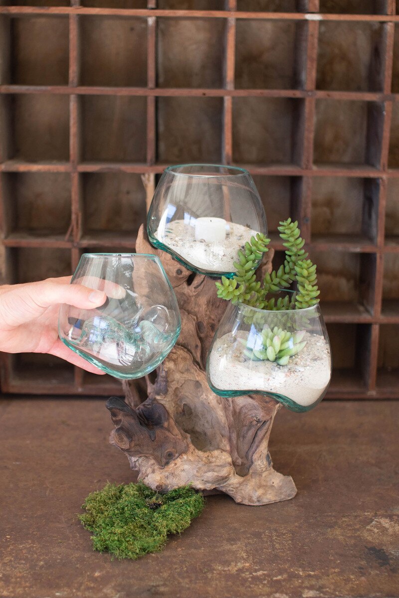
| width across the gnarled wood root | 18.0 cm |
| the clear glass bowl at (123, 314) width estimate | 11.5 cm |
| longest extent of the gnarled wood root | 31.0 cm |
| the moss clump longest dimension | 12.4 cm |
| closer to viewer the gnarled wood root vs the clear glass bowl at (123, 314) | the clear glass bowl |
